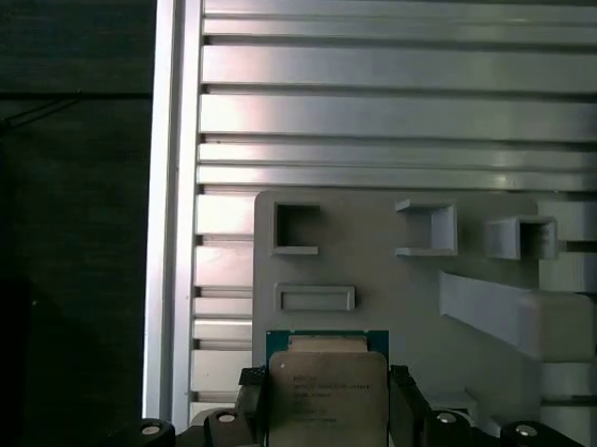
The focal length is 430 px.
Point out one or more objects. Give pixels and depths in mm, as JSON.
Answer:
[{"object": "grey moulded holder", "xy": [389, 277], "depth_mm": 320}, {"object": "cpu", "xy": [327, 401], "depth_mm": 150}]

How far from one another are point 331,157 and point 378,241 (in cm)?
7.5

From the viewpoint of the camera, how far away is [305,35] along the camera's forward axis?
336mm

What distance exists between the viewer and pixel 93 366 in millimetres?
1149

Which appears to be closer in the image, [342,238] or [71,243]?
[342,238]

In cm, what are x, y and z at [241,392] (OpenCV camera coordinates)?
(-1.8, 5.4, 13.6)

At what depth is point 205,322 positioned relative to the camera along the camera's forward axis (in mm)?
326

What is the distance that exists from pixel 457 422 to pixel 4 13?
156.9 cm

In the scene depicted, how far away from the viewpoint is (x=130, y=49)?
1.202 meters

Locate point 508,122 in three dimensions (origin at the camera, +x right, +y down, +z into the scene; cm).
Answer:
(16.7, -8.0, 33.2)

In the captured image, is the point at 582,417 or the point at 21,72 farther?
the point at 21,72

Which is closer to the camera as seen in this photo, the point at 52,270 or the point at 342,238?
the point at 342,238

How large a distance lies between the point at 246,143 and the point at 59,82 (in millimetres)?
1134

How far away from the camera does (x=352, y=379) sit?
0.151 metres

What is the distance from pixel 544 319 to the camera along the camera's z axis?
181mm

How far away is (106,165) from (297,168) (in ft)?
3.329

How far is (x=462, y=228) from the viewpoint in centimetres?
32.3

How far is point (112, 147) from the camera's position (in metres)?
1.187
